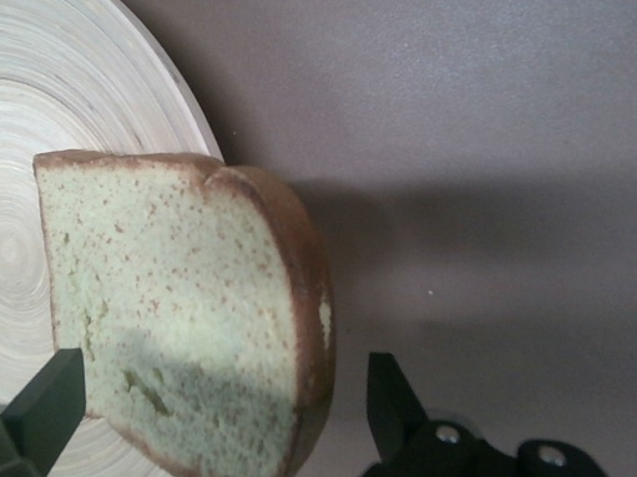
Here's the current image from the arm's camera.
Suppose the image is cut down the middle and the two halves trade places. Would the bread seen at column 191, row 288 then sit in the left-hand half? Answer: No.
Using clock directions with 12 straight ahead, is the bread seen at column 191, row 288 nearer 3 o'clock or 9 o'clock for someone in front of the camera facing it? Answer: 3 o'clock.
